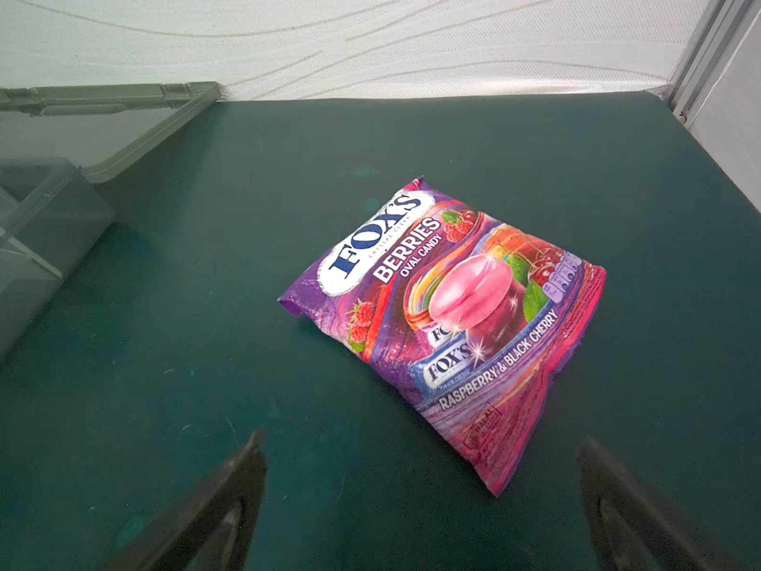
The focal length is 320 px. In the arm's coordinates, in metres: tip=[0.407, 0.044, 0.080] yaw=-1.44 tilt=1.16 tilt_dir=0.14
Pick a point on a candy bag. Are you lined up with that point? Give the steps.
Candy bag: pixel (460, 304)
Going straight down, the gripper lands at: (421, 496)
Gap right in the picture ≈ 0.023 m
Gap up in the picture ≈ 0.075 m
Picture right, in the arm's axes = (cos(yaw), sin(yaw)) = (cos(-1.44), sin(-1.44)) = (0.130, -0.991)
Picture up, in the arm's axes = (-sin(yaw), cos(yaw)) = (0.991, 0.130)
Move = gap right × picture right + gap up × picture up = 0.023 × (0.130, -0.991) + 0.075 × (0.991, 0.130) = (0.077, -0.013) m
Target = tip + move = (0.407, 0.044) + (0.077, -0.013) = (0.484, 0.031) m
Length of the move = √(0.077² + (-0.013)²) = 0.078 m
Lined up (within 0.02 m)? 0.078 ≥ 0.02, so no
